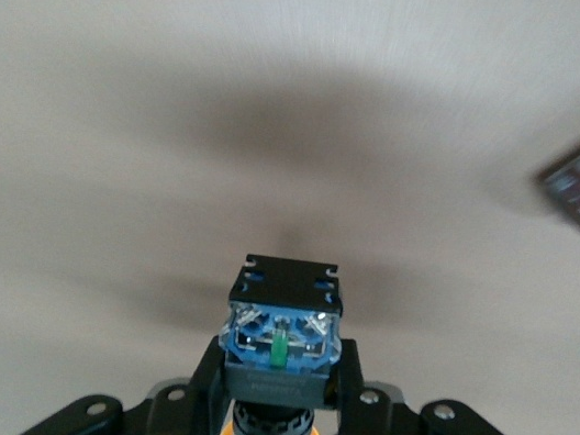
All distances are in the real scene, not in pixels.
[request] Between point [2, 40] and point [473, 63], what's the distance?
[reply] About 19.0 cm.
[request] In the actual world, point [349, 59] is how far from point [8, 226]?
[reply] About 17.3 cm.
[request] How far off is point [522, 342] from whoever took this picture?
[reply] About 20.4 cm.
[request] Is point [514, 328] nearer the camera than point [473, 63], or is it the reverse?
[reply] Point [473, 63].
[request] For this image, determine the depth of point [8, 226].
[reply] About 20.4 cm.
